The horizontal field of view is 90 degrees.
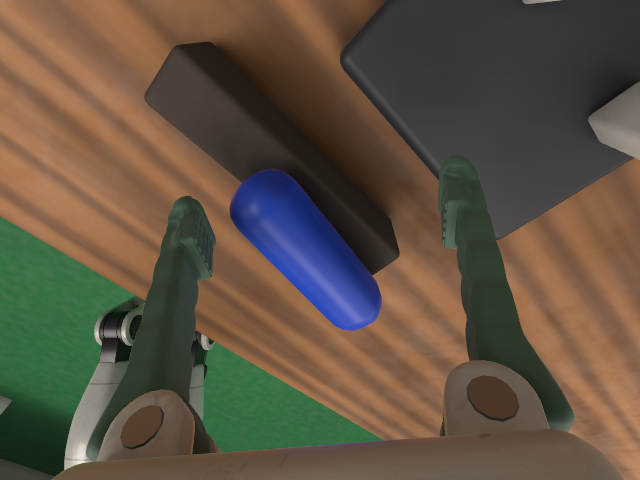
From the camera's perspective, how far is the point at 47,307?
158.0 centimetres

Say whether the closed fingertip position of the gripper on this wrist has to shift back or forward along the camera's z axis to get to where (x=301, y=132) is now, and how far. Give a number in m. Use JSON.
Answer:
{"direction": "forward", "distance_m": 0.055}

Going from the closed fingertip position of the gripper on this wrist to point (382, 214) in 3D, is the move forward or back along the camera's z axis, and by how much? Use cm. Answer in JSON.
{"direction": "forward", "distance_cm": 8.5}

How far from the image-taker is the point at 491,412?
6.2 cm

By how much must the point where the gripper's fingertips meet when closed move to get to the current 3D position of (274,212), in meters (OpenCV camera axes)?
(-0.024, 0.007, -0.010)

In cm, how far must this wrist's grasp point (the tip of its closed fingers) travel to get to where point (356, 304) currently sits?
7.1

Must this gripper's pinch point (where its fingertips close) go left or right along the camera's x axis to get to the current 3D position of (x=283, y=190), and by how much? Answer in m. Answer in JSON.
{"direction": "left", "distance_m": 0.019}

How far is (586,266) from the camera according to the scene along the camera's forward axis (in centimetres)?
29.5

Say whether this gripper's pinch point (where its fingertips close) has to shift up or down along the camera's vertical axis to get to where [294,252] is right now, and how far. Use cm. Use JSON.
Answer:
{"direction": "down", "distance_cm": 2.8}

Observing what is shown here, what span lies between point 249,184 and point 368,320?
0.380 ft

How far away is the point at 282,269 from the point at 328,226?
0.124 feet

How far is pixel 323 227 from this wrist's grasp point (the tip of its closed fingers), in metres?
0.018

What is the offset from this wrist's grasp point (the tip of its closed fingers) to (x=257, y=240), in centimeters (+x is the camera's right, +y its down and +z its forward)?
(-3.5, 2.1, 0.1)

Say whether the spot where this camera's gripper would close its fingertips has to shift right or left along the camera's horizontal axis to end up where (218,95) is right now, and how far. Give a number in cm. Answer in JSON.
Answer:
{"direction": "left", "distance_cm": 5.6}

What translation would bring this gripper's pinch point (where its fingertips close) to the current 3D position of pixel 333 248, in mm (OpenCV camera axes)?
(8, 26, 14)

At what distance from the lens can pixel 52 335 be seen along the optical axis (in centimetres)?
170.3

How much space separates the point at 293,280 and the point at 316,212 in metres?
0.044

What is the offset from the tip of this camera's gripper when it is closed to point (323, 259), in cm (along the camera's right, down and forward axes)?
(0.2, 3.2, 0.9)

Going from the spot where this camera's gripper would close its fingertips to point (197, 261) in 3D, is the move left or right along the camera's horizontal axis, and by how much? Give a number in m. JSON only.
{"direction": "left", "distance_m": 0.057}

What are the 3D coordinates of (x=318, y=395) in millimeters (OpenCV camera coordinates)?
(-2, 212, 435)
